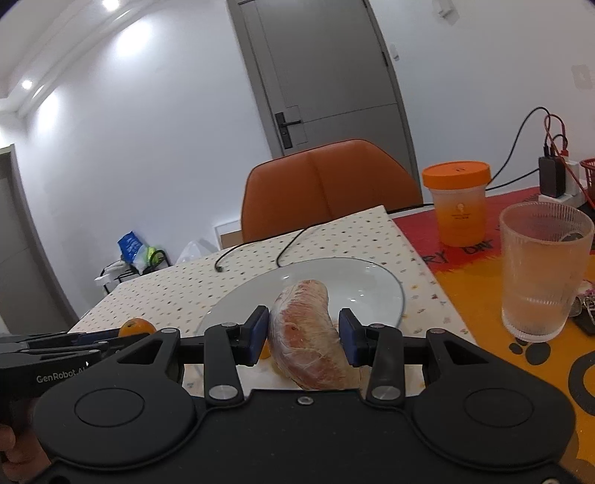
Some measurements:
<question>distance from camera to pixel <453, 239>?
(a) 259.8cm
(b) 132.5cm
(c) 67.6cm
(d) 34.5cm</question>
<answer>(d)</answer>
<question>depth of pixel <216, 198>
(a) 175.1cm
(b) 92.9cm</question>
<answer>(a)</answer>
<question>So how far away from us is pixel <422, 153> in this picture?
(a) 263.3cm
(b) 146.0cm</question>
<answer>(b)</answer>
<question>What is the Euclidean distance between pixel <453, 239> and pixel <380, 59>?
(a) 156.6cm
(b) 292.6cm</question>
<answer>(a)</answer>
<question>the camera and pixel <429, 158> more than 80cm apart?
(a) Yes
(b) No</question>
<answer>(a)</answer>
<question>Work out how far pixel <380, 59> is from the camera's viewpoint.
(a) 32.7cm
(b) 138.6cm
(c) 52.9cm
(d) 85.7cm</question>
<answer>(b)</answer>
